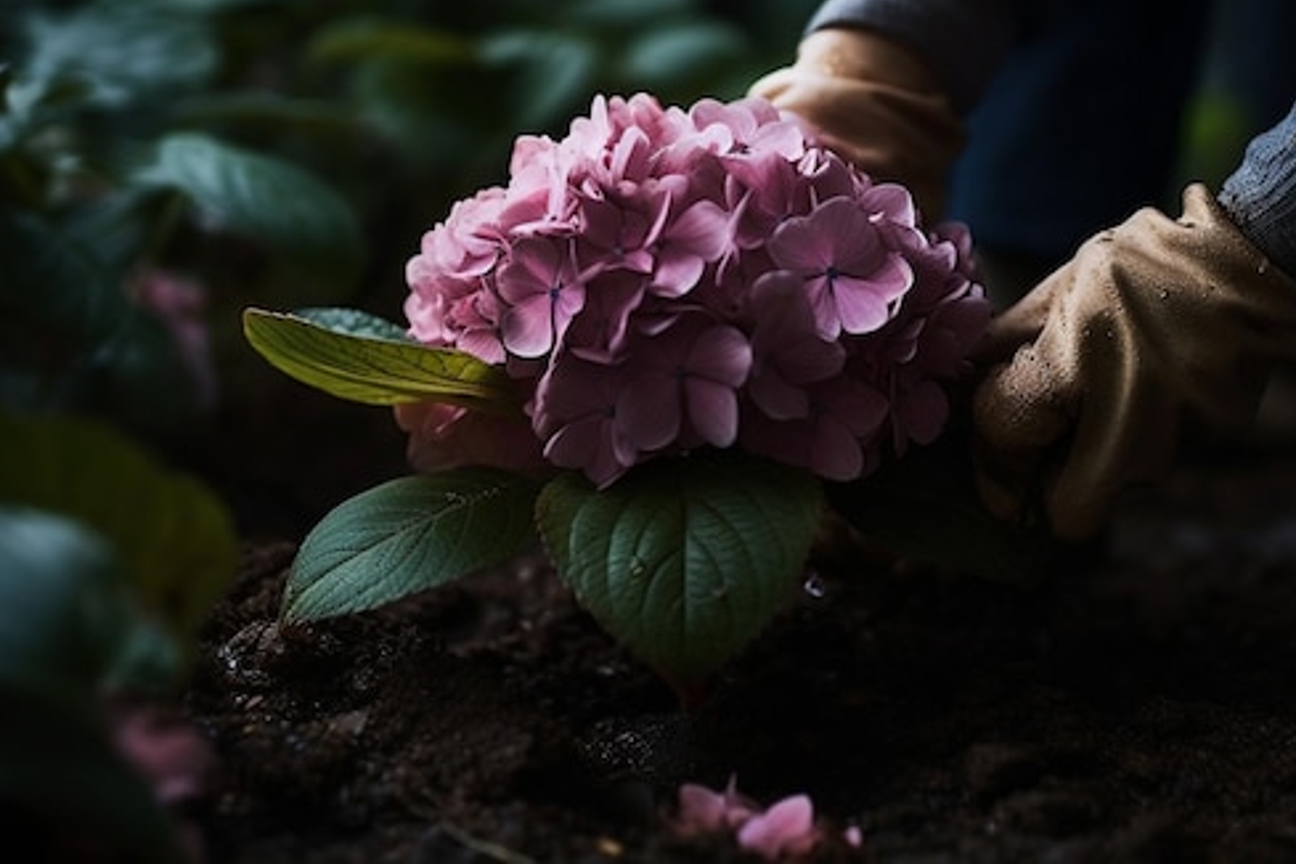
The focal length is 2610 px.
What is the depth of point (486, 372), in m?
0.948
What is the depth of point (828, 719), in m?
0.989
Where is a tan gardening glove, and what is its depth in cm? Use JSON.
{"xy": [1133, 361], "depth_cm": 94.5}
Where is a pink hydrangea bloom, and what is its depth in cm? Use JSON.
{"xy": [701, 295], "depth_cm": 91.9}
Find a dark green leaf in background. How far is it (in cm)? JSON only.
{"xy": [112, 502], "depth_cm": 78.9}
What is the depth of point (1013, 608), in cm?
113.1
